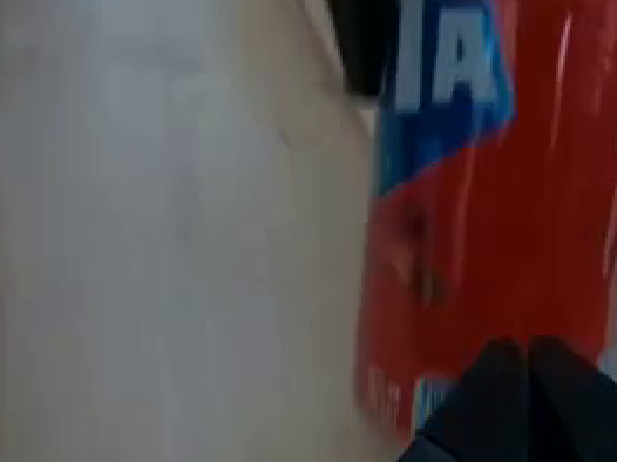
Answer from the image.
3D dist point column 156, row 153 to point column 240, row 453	13 centimeters
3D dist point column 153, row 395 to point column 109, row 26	20 centimeters
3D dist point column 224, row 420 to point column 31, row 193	12 centimeters
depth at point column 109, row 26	35 centimeters
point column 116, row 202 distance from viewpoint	27 centimeters
